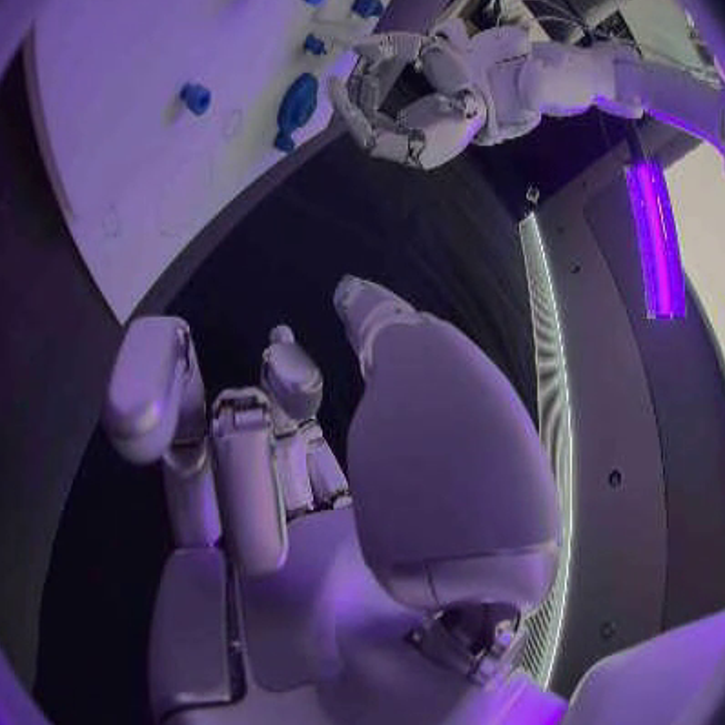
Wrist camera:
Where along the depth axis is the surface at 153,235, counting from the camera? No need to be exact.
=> Approximately 15 cm.
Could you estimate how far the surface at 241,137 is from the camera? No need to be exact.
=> Estimated at 18 cm.
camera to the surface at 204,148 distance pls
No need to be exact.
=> 14 cm, roughly.
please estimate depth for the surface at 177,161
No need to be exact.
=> Close to 12 cm.
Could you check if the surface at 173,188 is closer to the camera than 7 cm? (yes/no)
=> no
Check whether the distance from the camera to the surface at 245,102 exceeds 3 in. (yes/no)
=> yes
